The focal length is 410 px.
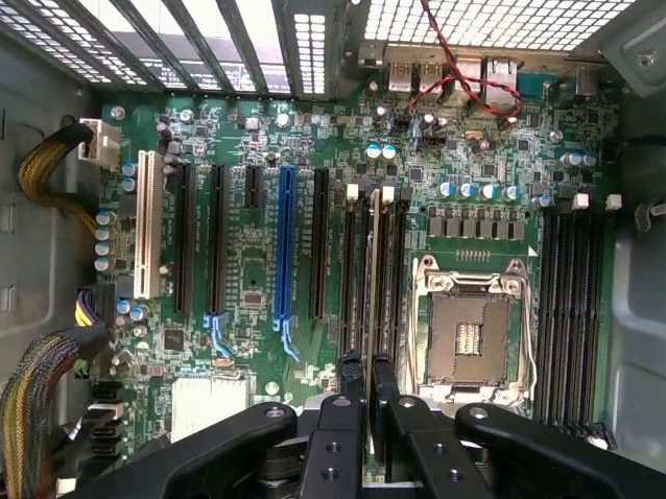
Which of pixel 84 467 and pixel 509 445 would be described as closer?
pixel 509 445

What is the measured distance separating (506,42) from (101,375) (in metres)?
0.301

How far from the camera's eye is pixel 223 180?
24.3 cm

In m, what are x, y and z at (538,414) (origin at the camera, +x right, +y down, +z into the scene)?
(0.129, 0.104, 0.255)

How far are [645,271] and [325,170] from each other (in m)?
0.198

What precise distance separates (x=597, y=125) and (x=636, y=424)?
0.182 m

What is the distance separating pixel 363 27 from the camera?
20.6cm

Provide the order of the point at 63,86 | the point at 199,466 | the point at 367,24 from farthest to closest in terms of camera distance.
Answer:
the point at 63,86
the point at 367,24
the point at 199,466

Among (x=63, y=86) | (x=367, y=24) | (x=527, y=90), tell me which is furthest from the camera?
(x=527, y=90)

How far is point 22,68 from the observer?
195 mm

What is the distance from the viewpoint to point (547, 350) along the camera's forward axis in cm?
25.6

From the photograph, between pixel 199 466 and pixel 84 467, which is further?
pixel 84 467

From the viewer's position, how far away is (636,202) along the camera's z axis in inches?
9.61

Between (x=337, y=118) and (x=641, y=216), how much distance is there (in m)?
0.190

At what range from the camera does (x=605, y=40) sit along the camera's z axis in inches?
8.05

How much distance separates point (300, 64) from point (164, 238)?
0.430 feet

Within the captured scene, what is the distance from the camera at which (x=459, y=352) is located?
257 mm

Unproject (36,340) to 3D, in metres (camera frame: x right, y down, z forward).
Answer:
(-0.131, 0.040, 0.178)

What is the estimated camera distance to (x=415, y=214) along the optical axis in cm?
25.6

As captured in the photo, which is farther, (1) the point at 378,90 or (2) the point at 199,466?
(1) the point at 378,90

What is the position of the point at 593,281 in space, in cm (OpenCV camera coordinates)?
(16.3, 2.0, 25.4)

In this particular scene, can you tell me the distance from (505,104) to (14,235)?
26.3 centimetres

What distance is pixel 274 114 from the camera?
0.254 metres
